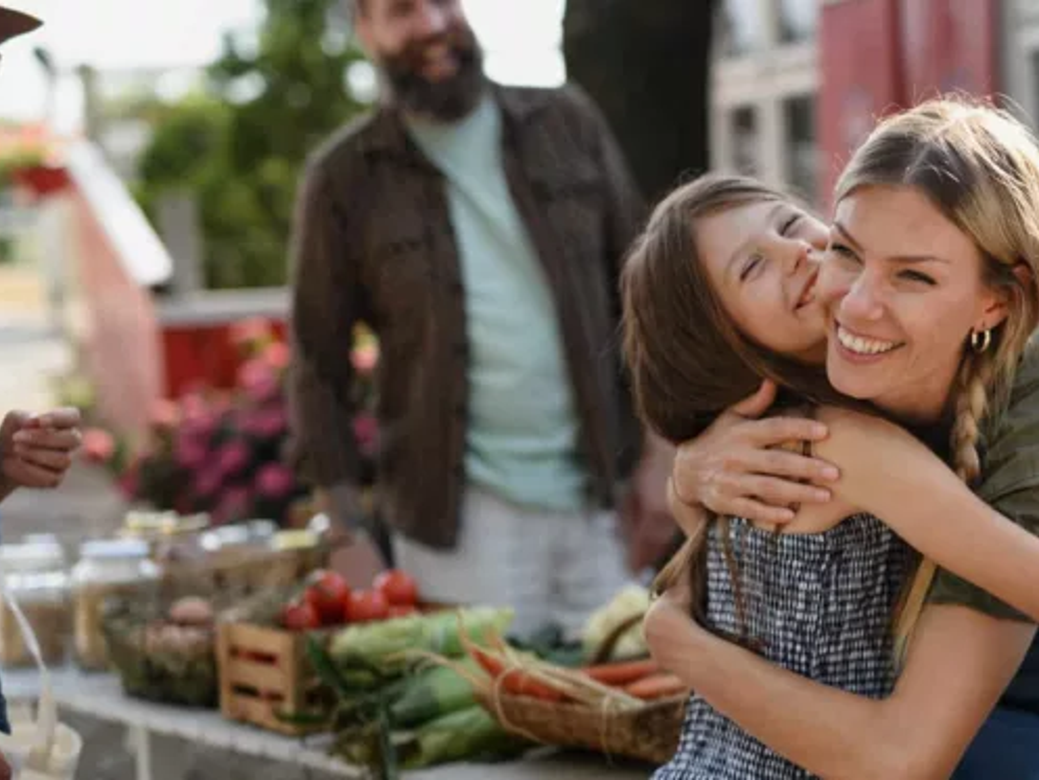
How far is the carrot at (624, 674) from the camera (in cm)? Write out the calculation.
Endpoints: (586, 674), (656, 666)
Actual span ~ 13.1 cm
Span in the image = sqrt((656 - 586)**2 + (674 - 666)**2) = 70 px
Focal length ~ 1960 px
Distance = focal length * actual span / span in the image = 1960 * 13.1 / 70 = 366.8 cm
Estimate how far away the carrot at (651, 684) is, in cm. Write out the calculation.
Endpoints: (625, 690), (682, 681)
Actual span ~ 10.3 cm
Span in the image = sqrt((682 - 625)**2 + (690 - 681)**2) = 58 px
Distance = focal length * actual span / span in the image = 1960 * 10.3 / 58 = 348.1 cm
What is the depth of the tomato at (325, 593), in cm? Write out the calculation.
Endpoints: (326, 569), (326, 624)
Actual span ~ 11.4 cm
Span in the image = 624 - 569 = 55 px
Distance = focal length * actual span / span in the image = 1960 * 11.4 / 55 = 406.3 cm
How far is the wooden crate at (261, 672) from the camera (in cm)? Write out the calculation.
Endpoints: (263, 625), (263, 729)
Actual span ~ 20.8 cm
Span in the image = 729 - 625 = 104 px
Distance = focal length * actual span / span in the image = 1960 * 20.8 / 104 = 392.0 cm
